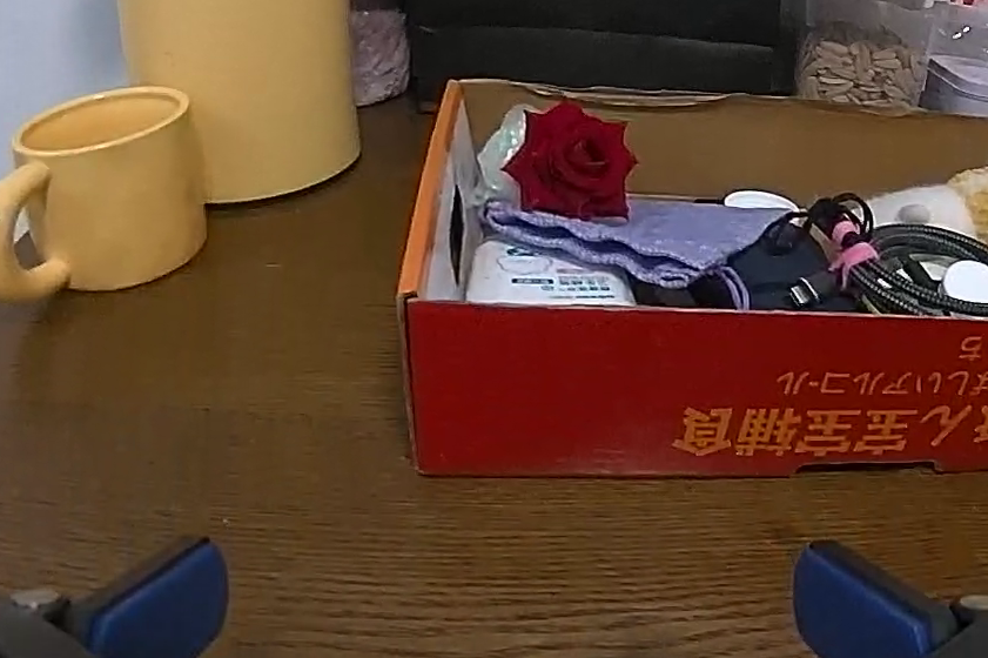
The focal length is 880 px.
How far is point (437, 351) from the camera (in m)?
0.265
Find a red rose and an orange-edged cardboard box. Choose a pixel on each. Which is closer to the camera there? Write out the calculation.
Red rose: pixel (572, 163), depth ≈ 37.7 cm
Orange-edged cardboard box: pixel (508, 385), depth ≈ 27.2 cm
Comparison: 27.2 < 37.7
Answer: orange-edged cardboard box
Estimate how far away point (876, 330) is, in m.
0.257
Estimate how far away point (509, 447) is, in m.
0.287
